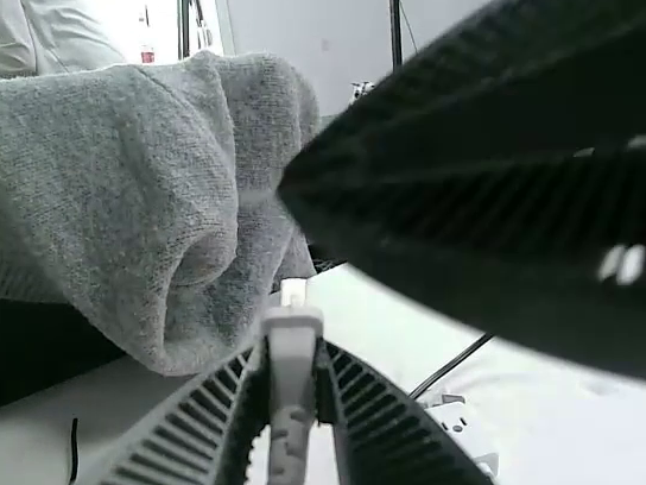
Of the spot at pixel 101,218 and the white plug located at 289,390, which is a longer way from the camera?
the spot at pixel 101,218
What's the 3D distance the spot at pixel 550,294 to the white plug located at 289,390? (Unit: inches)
2.8 inches
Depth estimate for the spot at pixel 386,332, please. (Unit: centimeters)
38.6 centimeters
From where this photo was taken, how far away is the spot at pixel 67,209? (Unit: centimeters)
34.3 centimeters
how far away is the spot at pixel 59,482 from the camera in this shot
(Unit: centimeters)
28.8 centimeters
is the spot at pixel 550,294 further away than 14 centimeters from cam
no
